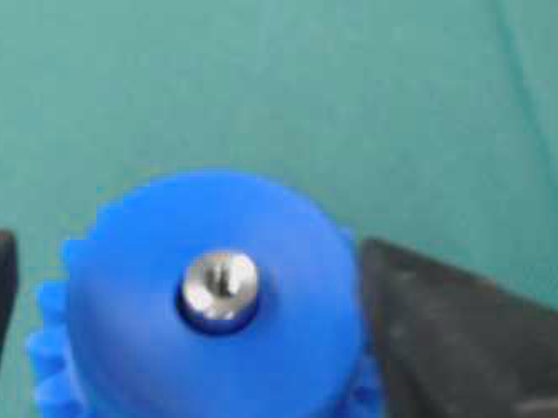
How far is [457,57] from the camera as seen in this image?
25.9 cm

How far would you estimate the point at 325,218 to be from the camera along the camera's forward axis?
18.4 cm

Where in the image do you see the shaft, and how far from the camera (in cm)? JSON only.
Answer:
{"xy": [217, 285], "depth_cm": 16.9}

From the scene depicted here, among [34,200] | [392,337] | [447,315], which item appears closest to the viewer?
[447,315]

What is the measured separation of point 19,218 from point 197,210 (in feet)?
0.203

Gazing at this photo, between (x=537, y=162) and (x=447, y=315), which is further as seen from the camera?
(x=537, y=162)

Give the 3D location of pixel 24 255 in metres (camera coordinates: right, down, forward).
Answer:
(-0.053, 0.010, 0.224)

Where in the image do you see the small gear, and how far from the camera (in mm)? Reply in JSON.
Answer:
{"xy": [204, 370], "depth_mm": 168}

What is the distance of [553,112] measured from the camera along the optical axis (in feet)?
0.829

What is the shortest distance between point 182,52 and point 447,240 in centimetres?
7.5

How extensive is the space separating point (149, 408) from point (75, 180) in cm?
8.3

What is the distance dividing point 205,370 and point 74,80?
0.336 feet

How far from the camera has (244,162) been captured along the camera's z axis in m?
0.240

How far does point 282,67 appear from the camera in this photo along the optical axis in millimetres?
253

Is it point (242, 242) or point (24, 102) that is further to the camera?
point (24, 102)

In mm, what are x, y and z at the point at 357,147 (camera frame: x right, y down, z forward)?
(17, -14, 244)

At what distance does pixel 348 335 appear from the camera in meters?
0.173

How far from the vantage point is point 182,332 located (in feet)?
0.560

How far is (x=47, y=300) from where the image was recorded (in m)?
0.185
